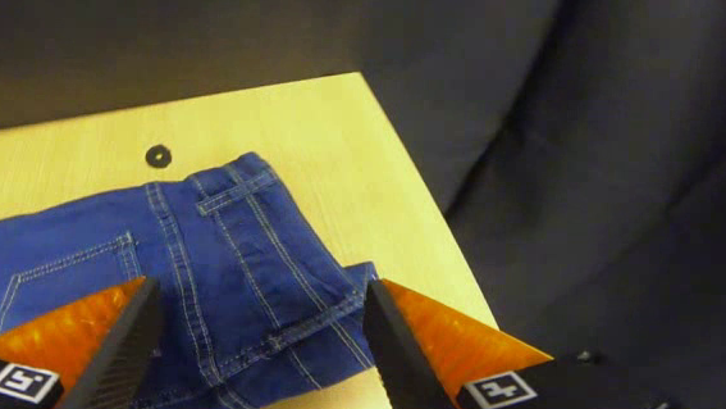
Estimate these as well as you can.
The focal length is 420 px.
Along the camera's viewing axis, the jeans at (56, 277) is 8.0 in out.
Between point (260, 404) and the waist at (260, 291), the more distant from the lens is the waist at (260, 291).
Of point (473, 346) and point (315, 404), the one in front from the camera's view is point (473, 346).
